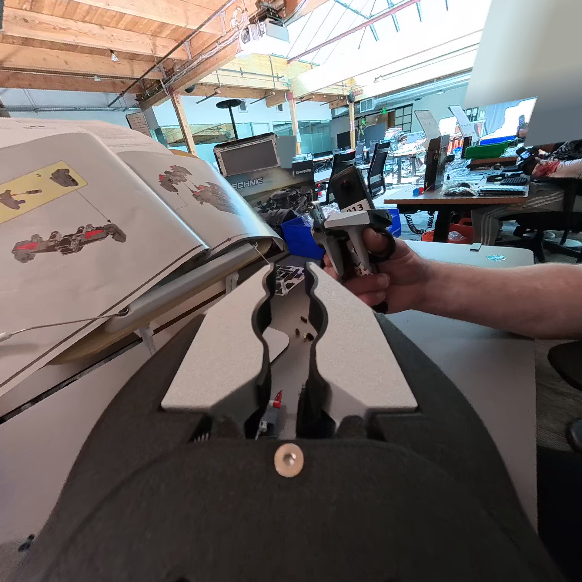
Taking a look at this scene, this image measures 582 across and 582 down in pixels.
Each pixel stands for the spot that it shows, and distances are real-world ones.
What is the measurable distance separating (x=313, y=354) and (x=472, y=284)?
0.337m

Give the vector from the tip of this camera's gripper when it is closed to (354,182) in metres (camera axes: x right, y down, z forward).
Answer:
(0.087, -0.134, 0.183)

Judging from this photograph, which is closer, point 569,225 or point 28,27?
point 569,225

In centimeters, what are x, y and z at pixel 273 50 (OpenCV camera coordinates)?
(-27.8, -383.5, 389.8)

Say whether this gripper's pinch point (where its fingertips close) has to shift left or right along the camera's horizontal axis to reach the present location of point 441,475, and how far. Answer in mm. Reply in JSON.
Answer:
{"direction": "right", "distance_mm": 29}

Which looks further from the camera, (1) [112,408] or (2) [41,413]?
(2) [41,413]

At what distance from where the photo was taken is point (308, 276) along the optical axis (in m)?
0.122

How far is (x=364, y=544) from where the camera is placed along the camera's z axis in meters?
0.039

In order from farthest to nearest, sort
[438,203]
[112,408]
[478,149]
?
[478,149], [438,203], [112,408]

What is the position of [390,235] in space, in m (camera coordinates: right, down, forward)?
(0.108, -0.060, 0.266)

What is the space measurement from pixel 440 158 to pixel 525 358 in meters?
1.829

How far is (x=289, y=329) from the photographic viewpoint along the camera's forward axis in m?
0.453

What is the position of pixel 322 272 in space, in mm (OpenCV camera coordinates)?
(16, -9, 121)

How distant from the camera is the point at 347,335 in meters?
0.084

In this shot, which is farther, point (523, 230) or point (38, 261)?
point (523, 230)

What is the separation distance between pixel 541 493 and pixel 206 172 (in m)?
0.623

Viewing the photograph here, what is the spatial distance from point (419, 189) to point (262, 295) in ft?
6.445

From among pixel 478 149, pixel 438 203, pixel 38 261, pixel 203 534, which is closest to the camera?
pixel 203 534

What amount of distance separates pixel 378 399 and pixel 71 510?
0.223 ft

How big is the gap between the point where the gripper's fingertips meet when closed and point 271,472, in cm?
11.6

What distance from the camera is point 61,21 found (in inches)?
149.74

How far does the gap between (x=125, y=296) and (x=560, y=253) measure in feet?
8.953

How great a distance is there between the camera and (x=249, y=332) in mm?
85

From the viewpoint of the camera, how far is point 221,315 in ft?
0.307

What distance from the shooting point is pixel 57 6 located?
3.558 meters

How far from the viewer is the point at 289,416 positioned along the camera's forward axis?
0.990 ft

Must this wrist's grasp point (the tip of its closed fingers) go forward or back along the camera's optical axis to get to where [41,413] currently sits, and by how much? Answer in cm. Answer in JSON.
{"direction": "forward", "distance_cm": 21.4}
